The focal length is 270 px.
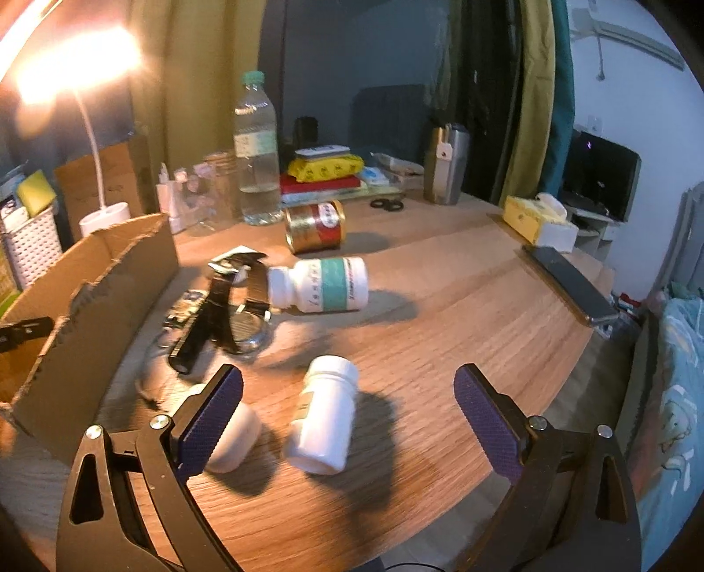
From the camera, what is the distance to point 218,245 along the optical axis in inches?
13.18

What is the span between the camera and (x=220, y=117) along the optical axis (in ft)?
1.33

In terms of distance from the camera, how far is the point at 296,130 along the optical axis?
0.59 metres

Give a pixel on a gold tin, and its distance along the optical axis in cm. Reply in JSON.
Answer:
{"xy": [315, 226], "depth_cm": 28.7}

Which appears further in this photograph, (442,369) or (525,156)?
(525,156)

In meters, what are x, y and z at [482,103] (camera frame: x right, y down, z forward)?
(0.538, -0.736, 0.801)

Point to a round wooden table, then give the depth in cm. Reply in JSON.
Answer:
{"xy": [440, 308], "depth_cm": 23.5}

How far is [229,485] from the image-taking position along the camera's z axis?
10.5 centimetres

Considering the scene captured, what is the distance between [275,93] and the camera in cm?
50.1

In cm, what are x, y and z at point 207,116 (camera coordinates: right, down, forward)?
(-26.6, -32.6, 39.1)

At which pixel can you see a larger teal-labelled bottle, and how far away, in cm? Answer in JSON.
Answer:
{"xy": [320, 284], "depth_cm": 20.3}

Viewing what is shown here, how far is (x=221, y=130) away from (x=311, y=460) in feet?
1.80

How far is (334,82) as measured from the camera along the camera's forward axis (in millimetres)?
572

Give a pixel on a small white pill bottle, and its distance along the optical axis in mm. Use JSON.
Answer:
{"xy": [325, 417], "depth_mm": 117}

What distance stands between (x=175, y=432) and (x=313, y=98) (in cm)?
73.0

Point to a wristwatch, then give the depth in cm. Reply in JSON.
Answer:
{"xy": [229, 308], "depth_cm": 16.2}

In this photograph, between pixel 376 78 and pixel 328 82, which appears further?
pixel 376 78

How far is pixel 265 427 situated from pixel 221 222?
33.3 centimetres

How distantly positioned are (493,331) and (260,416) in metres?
0.19

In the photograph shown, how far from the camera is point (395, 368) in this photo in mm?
180

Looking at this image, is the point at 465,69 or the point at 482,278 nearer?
the point at 482,278

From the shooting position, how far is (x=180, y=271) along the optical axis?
0.904 feet
